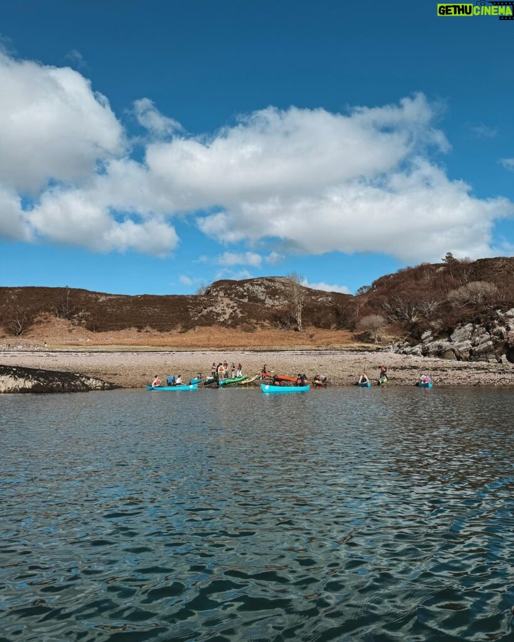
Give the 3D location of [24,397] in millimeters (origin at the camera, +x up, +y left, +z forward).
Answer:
(-6363, 19428, 39812)

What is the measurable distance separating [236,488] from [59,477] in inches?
221

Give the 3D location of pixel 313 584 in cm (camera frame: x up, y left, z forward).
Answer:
(-442, -95, 798)

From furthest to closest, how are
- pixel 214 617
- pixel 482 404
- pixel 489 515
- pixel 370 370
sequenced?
pixel 370 370 > pixel 482 404 > pixel 489 515 > pixel 214 617

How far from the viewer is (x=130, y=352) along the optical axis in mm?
72000

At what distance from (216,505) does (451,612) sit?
6300 millimetres

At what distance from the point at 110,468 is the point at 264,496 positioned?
6.00 m

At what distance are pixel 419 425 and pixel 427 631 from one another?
1831cm

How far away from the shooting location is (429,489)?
42.9 feet

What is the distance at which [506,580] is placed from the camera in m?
8.02

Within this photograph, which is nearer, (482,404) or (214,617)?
(214,617)

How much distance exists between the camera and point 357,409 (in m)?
29.7

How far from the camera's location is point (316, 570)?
27.9ft

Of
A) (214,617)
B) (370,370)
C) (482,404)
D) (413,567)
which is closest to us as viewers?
(214,617)

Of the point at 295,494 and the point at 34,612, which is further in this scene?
the point at 295,494

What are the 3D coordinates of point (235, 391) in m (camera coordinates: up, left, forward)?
(-6.64, 2.06, 44.84)

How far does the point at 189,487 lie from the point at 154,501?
54.9 inches

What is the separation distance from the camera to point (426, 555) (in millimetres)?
8969

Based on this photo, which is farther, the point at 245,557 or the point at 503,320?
the point at 503,320

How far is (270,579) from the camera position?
817cm

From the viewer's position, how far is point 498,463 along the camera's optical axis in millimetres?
15641

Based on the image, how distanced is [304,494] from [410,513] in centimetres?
277

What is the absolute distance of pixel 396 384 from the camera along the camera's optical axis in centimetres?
4759
